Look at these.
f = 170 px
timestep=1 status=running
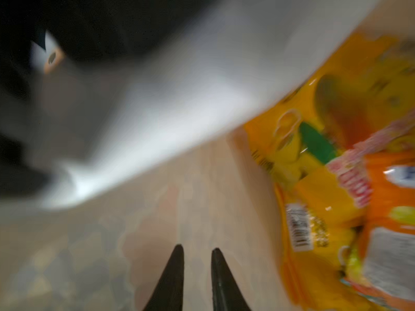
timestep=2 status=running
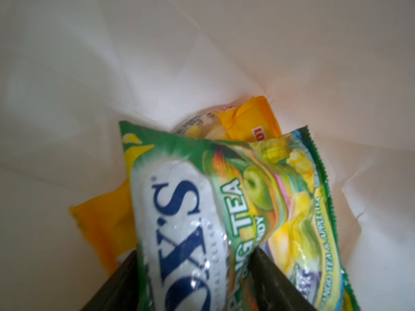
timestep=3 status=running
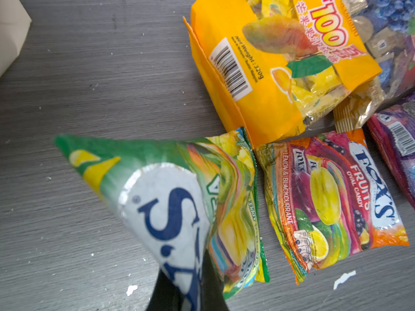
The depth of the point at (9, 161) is 6.3 inches.
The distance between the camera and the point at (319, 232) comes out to 6.9 inches.
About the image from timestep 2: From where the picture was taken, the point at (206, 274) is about 2.9 inches away.
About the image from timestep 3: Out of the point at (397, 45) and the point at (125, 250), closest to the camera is the point at (125, 250).
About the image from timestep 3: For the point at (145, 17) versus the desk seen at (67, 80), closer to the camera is the desk seen at (67, 80).
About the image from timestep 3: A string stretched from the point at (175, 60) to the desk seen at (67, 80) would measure 4.7 inches.
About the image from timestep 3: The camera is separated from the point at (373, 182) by 7.9 inches.
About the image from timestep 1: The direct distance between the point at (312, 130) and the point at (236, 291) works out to 5.8 inches.
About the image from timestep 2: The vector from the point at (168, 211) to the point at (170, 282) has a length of 1.0 inches.
